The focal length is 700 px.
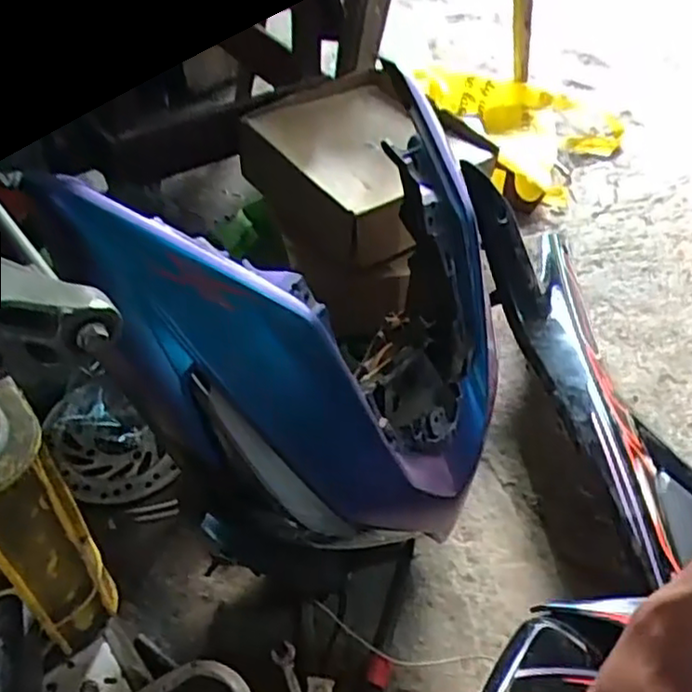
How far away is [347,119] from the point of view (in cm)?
96.8

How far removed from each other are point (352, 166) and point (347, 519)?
0.458 meters

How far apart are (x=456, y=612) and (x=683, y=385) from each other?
1.590ft

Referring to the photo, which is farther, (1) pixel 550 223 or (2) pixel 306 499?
(1) pixel 550 223

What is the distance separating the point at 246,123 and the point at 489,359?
45.7 cm

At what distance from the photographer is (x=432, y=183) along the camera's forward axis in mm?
666

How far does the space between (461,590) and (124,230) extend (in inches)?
20.21

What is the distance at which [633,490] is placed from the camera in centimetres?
74.0

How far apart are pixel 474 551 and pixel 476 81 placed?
829 millimetres

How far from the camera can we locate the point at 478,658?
69.4cm

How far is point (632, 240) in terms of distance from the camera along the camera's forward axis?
1149 millimetres

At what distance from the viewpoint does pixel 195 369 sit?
0.531 metres

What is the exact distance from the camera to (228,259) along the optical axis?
52.2 cm

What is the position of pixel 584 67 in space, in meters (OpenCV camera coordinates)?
(0.511, -0.597, 1.497)

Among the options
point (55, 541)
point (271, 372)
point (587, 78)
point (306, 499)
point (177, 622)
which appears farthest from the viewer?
point (587, 78)

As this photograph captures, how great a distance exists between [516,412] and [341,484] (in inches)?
14.42

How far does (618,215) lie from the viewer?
3.866 ft

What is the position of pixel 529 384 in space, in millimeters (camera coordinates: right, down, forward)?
(242, 51, 920)

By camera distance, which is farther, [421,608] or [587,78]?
[587,78]

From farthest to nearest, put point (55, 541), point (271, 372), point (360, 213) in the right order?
point (360, 213), point (271, 372), point (55, 541)

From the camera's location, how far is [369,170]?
860 millimetres

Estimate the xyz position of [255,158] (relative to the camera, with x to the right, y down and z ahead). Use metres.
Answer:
(-0.124, -0.255, 0.951)

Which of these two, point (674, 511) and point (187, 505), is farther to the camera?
point (674, 511)
